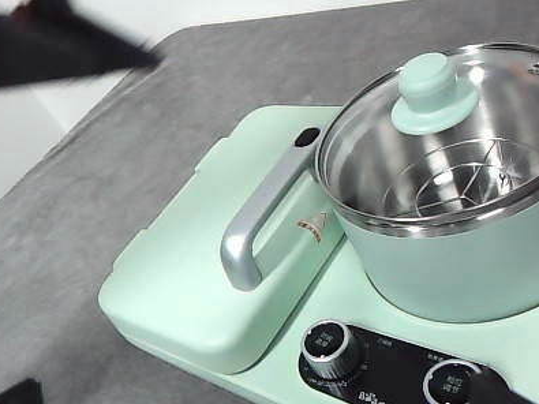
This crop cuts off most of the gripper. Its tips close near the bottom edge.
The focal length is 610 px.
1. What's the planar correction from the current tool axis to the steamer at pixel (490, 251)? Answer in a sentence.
The in-plane displacement from the gripper axis to the steamer at pixel (490, 251) amounts to 12.5 cm right and 4.8 cm down.
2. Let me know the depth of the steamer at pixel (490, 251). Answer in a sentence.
The camera sees the steamer at pixel (490, 251) at a depth of 32.8 cm.
